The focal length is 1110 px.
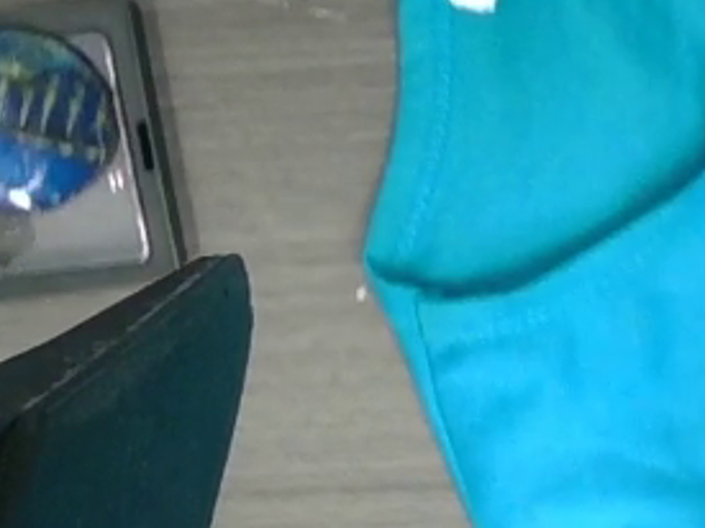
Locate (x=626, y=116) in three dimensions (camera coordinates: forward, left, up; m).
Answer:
(0.266, -0.068, 0.036)

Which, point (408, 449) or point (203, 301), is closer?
point (203, 301)

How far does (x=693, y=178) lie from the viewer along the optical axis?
26.8 cm

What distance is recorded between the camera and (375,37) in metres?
0.271

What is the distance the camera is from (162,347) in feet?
0.407

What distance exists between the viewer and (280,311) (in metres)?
0.296

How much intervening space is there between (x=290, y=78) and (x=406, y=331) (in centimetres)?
7.0

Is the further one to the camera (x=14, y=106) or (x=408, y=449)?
(x=408, y=449)

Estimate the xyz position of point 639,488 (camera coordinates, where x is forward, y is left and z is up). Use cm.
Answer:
(29.6, -7.7, -6.0)

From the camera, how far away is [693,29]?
0.845 ft

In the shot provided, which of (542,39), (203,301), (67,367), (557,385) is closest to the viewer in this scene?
(67,367)

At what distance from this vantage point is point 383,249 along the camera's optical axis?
282 mm

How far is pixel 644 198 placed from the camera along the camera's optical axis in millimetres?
272

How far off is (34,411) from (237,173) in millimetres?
190

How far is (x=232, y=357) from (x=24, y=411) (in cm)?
5.2

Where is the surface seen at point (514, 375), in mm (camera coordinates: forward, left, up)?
(288, -42, -29)

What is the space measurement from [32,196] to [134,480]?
17.3 cm

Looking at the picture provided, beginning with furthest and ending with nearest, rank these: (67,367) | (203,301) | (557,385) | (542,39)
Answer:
(557,385), (542,39), (203,301), (67,367)

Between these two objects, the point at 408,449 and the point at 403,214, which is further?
the point at 408,449

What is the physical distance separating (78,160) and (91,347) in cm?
16.6

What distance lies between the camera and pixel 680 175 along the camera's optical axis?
26.9 centimetres

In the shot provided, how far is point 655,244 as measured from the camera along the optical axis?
0.274 metres

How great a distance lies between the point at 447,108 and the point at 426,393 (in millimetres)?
75
